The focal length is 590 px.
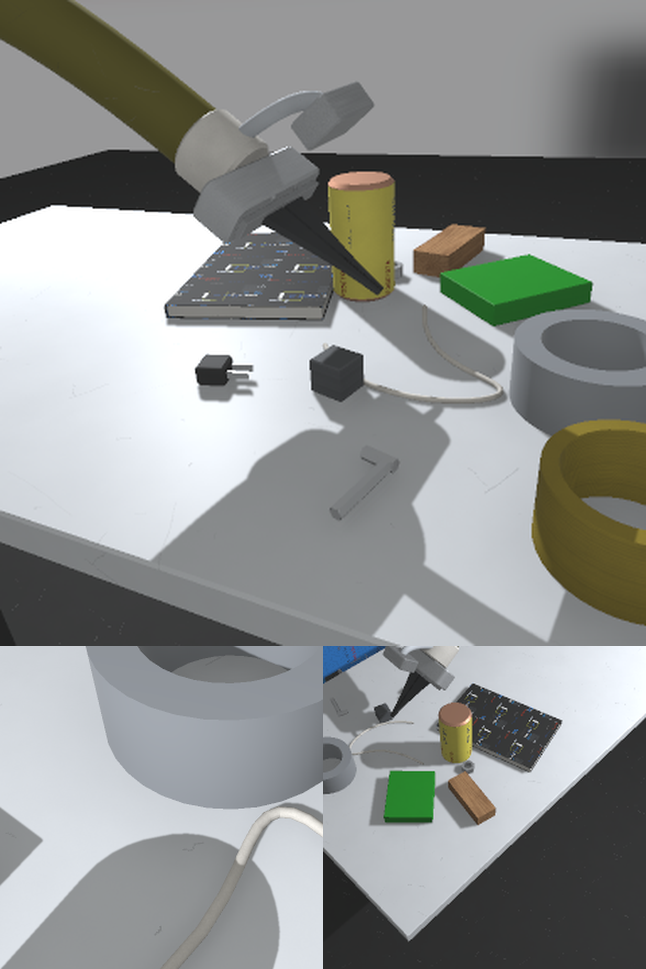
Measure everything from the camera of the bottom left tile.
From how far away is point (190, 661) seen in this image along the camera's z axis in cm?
28.6

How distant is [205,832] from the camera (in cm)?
22.5

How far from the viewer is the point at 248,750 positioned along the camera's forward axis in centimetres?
20.4

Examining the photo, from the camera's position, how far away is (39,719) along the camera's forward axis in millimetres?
271

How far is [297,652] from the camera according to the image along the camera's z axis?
264 mm

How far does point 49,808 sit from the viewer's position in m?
0.239
